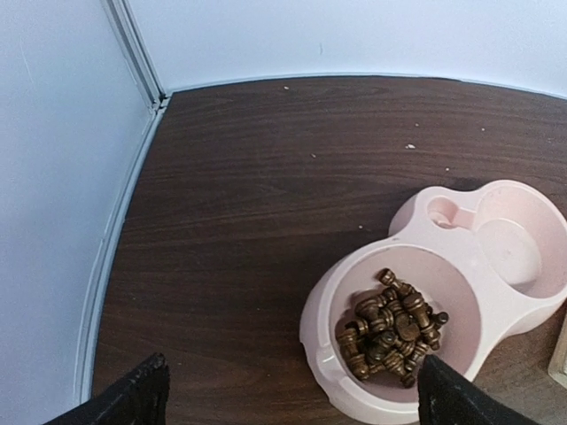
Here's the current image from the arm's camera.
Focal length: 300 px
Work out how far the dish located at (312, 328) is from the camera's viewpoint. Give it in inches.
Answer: Close to 8.1 inches.
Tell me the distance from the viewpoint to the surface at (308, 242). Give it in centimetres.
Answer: Roughly 29.4 centimetres from the viewpoint.
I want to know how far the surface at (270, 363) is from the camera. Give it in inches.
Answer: Somewhere near 9.3 inches.
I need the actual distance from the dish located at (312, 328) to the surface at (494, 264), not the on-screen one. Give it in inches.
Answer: Roughly 7.9 inches.
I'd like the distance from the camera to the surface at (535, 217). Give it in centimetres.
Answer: The depth is 25.1 centimetres.
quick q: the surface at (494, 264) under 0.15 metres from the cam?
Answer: nope
